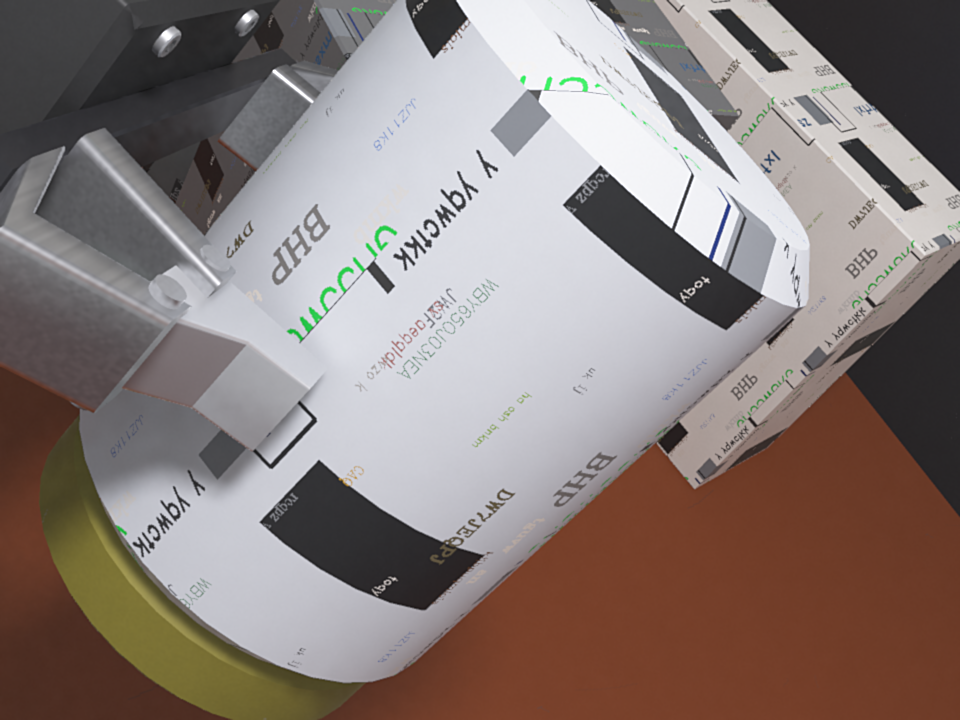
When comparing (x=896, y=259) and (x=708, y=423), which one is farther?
(x=708, y=423)

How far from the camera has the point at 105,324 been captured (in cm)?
15.2

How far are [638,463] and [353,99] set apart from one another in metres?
0.410

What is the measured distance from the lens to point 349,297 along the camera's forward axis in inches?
6.96

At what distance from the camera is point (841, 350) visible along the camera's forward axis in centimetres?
52.9

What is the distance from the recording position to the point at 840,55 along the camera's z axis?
85.4 cm

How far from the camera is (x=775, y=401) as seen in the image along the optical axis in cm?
53.7

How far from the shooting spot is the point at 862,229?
491mm

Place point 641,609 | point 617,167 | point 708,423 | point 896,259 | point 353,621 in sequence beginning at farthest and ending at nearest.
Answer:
point 708,423 → point 641,609 → point 896,259 → point 353,621 → point 617,167

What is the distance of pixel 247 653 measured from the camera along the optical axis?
0.206 meters

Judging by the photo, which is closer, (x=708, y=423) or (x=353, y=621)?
(x=353, y=621)

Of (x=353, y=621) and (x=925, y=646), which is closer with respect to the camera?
(x=353, y=621)

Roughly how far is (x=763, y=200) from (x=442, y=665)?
0.298 m

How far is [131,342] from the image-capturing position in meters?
0.154

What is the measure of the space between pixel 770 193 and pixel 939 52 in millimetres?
663

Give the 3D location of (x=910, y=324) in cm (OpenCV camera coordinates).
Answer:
(28.6, -2.4, 84.4)

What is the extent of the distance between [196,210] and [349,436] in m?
0.234

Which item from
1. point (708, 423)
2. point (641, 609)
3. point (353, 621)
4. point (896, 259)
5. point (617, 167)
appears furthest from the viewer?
point (708, 423)

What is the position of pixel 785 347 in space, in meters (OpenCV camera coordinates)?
(0.127, -0.005, 0.528)

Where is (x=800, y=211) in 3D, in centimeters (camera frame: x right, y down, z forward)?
(12.8, -5.9, 50.7)

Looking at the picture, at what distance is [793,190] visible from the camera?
0.507 metres

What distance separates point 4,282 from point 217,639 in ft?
0.261

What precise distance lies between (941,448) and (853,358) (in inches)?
12.25
